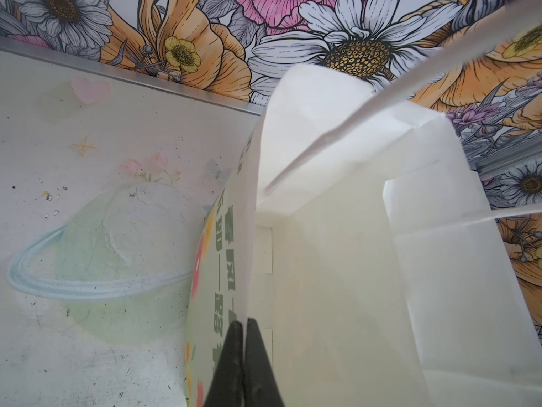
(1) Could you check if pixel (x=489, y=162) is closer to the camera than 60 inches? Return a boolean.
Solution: True
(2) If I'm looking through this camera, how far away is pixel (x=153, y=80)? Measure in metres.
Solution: 0.403 metres
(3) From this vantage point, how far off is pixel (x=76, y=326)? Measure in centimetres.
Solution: 25.0 centimetres
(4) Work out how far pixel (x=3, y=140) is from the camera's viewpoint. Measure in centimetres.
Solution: 27.1 centimetres
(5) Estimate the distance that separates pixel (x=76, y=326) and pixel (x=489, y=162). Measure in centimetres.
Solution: 98.0 centimetres
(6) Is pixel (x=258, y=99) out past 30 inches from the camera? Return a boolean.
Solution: False
